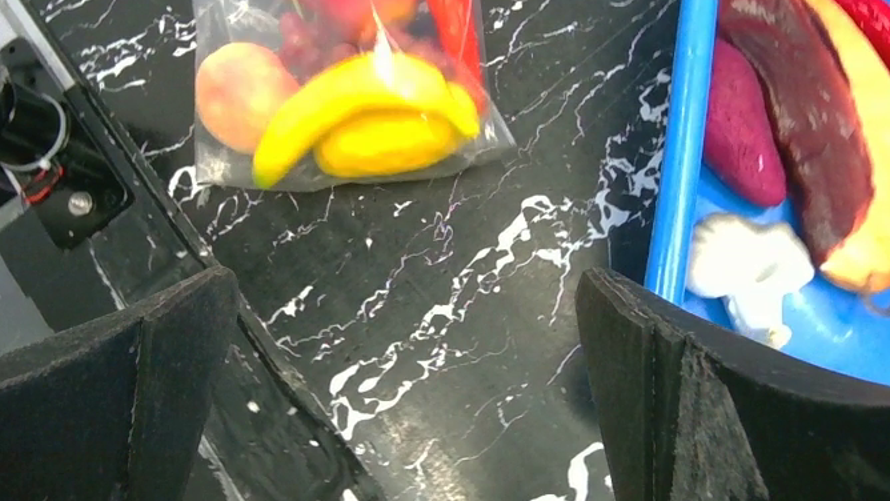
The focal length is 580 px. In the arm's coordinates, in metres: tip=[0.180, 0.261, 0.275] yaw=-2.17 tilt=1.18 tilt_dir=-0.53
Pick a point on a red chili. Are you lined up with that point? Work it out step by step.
Red chili: pixel (882, 25)
Spot straight below the gripper: (477, 345)
Gap right in the image ≈ 0.279 m
Gap up in the image ≈ 0.198 m
Image right, in the arm's axes = (cos(yaw), sin(yaw)) = (cos(-2.17), sin(-2.17)) = (-0.564, -0.826)
Image up, in the arm's axes = (-sin(yaw), cos(yaw)) = (0.826, -0.564)
Move = gap right × image right + gap up × image up = 0.279 × (-0.564, -0.826) + 0.198 × (0.826, -0.564) = (0.006, -0.342) m
New position = tip + move = (0.180, 0.261) + (0.006, -0.342) = (0.186, -0.081) m
Distance to move = √(0.006² + (-0.342)²) = 0.342 m
Lined up (within 0.02 m)? 0.342 ≥ 0.02, so no
